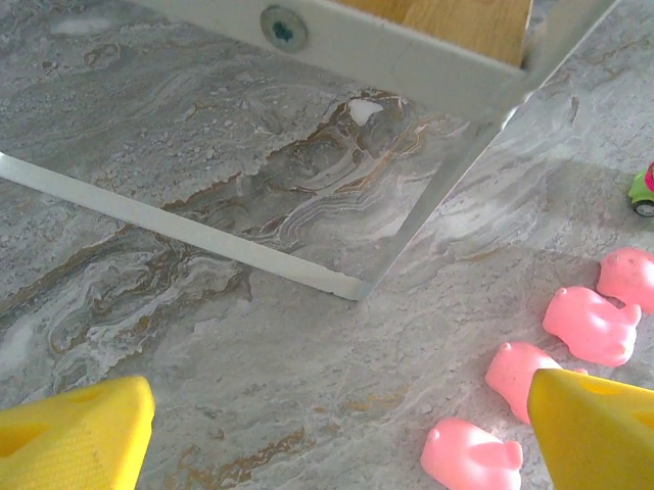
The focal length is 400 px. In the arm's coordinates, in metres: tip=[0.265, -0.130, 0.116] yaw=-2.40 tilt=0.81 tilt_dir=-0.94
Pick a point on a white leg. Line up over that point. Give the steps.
White leg: pixel (16, 170)
Going straight down, the gripper lands at: (313, 396)
Error right in the image ≈ -0.157 m
Error up in the image ≈ 0.110 m
Image right, in the arm's axes = (cos(yaw), sin(yaw)) = (cos(-2.40), sin(-2.40)) = (-0.737, -0.675)
Image up, in the arm's axes = (-sin(yaw), cos(yaw)) = (0.675, -0.737)
Move = error right × image right + error up × image up = -0.157 × (-0.737, -0.675) + 0.110 × (0.675, -0.737) = (0.190, 0.025) m
Goal = tip + move = (0.265, -0.130) + (0.190, 0.025) = (0.455, -0.105) m
Distance to move = √(0.190² + 0.025²) = 0.192 m
Lined up before moving (within 0.02 m)? 0.192 ≥ 0.02, so no
